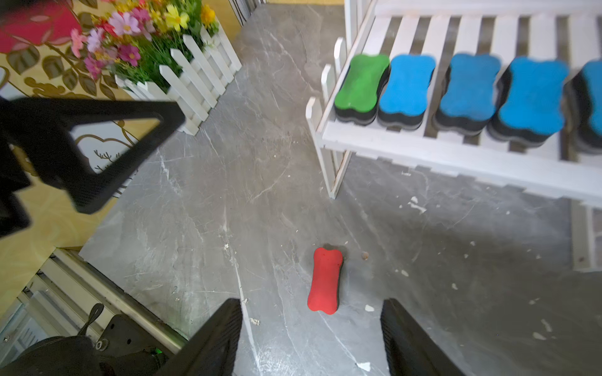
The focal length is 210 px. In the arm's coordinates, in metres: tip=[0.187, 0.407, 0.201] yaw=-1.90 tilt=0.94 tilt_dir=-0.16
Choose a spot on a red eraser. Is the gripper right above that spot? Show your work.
Red eraser: pixel (323, 300)
Where the gripper would land: (341, 304)
Error right in the picture ≈ -0.020 m
Error up in the picture ≈ 0.004 m
Picture right, in the arm's axes = (cos(yaw), sin(yaw)) = (cos(-1.90), sin(-1.90)) = (-0.323, -0.946)
Picture up, in the arm's axes = (-sin(yaw), cos(yaw)) = (0.946, -0.323)
Move = error right · picture right + error up · picture up = -0.020 · (-0.323, -0.946) + 0.004 · (0.946, -0.323) = (0.010, 0.018) m
Target = tip + move = (0.187, 0.407) + (0.010, 0.018) = (0.197, 0.425) m
Distance to move = √(0.010² + 0.018²) = 0.021 m
Lined up (within 0.02 m)? 0.021 ≥ 0.02, so no
